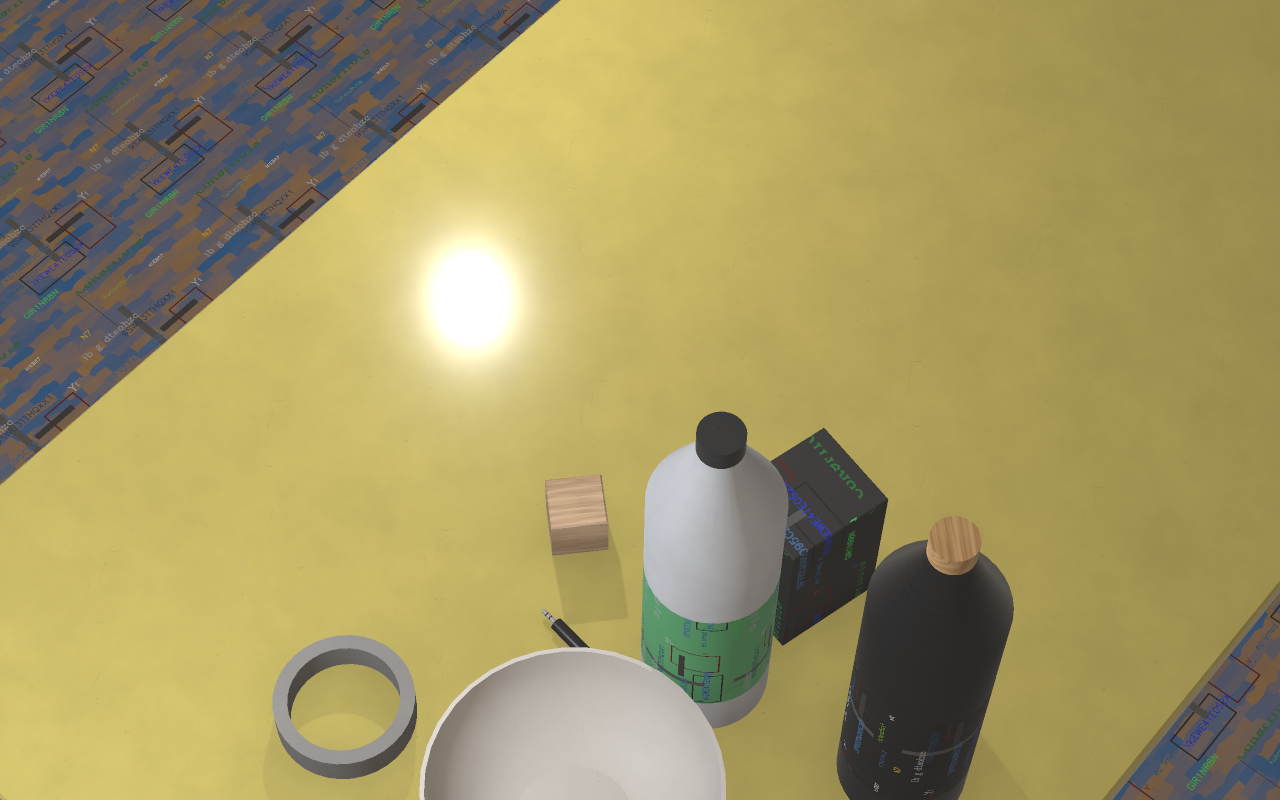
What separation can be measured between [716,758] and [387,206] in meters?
0.55

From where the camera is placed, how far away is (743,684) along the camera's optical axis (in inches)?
65.62

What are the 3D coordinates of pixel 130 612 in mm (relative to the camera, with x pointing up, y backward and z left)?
(-148, -1752, 355)

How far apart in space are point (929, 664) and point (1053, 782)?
26.1 cm

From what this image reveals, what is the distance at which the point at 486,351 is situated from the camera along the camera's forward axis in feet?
6.15

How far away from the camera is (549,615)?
174.7 centimetres

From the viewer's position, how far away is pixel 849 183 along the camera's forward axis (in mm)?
1962

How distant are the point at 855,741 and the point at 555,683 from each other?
209 mm

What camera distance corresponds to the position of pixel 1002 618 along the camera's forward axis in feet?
4.87

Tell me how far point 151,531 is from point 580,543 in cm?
30.6

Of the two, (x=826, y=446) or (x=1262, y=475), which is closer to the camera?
(x=826, y=446)

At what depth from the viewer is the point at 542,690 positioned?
1.69m

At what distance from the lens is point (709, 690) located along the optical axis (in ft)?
5.44

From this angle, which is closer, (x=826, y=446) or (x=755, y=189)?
(x=826, y=446)

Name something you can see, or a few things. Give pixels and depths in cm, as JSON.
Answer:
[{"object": "bottle", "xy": [713, 568], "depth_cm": 151.9}, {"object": "box", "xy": [825, 533], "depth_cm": 165.0}]

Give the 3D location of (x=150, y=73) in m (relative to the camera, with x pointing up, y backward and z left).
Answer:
(0.421, -3.237, 0.631)

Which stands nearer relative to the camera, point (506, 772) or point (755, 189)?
point (506, 772)

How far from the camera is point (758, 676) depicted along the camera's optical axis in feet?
5.51
